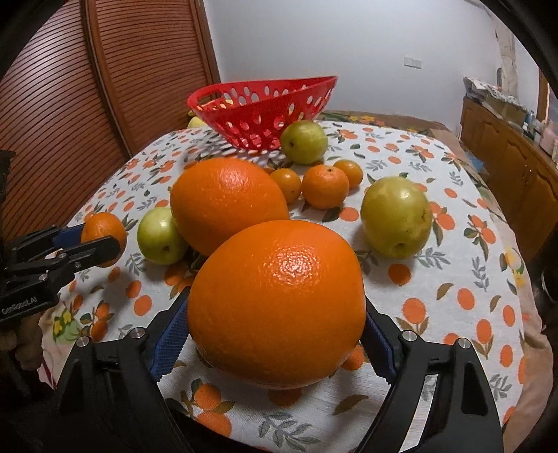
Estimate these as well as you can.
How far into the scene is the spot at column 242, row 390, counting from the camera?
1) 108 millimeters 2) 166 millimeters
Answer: 1) 108 millimeters
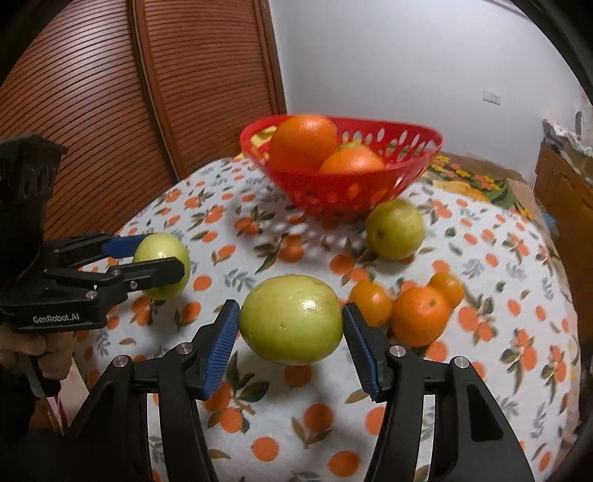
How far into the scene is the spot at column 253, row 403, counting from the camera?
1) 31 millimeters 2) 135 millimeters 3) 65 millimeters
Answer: 2) 135 millimeters
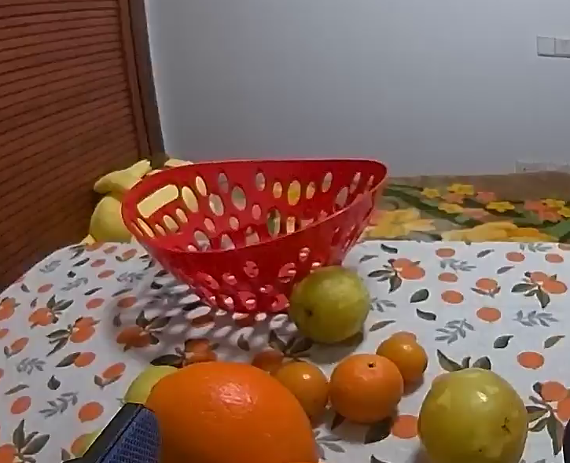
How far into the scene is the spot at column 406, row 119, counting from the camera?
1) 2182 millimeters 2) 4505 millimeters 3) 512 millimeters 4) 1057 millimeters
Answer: 1) 2182 millimeters
